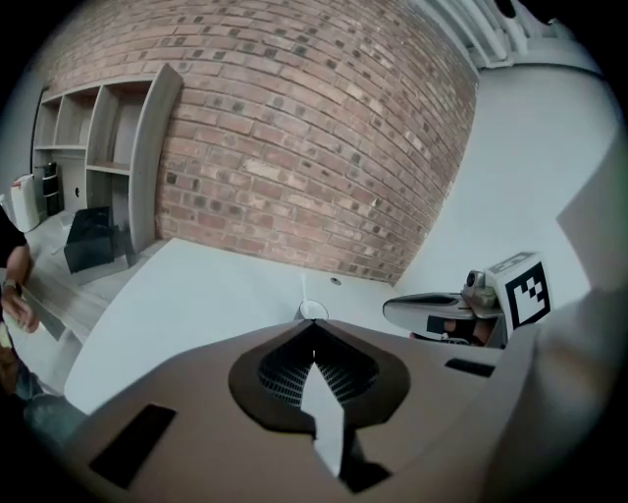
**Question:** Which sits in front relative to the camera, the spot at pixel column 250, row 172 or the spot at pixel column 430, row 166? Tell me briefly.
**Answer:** The spot at pixel column 250, row 172 is closer to the camera.

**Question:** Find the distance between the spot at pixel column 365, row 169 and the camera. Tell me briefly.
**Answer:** I'd estimate 53.3 cm.

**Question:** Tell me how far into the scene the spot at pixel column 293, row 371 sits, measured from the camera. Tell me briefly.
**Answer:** It's 7.3 cm away.

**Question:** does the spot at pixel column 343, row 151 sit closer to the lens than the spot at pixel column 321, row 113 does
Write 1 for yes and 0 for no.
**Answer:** 0

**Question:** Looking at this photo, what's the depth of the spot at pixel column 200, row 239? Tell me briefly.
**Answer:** 49.9 cm from the camera.

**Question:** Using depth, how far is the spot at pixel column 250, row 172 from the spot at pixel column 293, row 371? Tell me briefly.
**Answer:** 53.3 cm or so.

